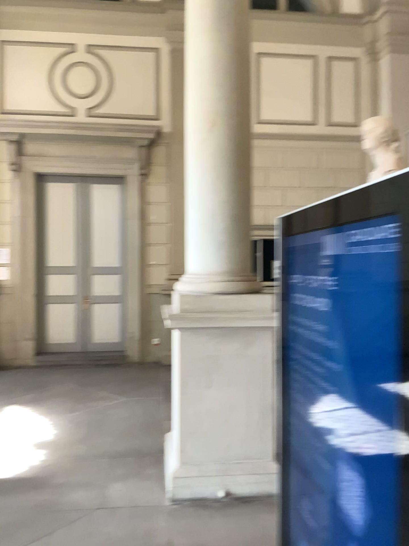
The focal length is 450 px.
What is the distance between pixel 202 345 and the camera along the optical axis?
3287 millimetres

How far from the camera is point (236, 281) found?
3.43m

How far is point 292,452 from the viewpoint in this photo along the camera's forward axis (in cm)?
121

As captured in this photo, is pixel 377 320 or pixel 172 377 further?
pixel 172 377

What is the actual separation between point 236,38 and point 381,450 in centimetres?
342

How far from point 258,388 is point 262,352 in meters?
0.27

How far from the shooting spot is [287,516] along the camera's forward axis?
123 centimetres

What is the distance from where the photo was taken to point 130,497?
3.27 meters

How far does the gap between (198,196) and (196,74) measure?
0.91 m

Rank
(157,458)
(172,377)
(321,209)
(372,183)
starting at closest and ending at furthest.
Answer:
1. (372,183)
2. (321,209)
3. (172,377)
4. (157,458)

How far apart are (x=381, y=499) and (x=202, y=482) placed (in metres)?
2.73

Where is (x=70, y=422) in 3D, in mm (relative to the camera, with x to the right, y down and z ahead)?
(-1386, 1612, 4723)

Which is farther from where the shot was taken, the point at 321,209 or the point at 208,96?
the point at 208,96

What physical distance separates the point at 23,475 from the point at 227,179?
2815 millimetres

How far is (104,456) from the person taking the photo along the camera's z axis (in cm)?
393

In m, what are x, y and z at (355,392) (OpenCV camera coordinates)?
(0.29, 0.24, 0.87)

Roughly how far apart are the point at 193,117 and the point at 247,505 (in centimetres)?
282

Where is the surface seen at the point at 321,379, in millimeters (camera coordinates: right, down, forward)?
(269, 257, 1037)

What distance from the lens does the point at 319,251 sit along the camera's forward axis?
1.05m

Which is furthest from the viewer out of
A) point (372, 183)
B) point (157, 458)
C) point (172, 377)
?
point (157, 458)

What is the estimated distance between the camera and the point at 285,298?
1268mm

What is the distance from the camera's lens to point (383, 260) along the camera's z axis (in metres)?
0.79
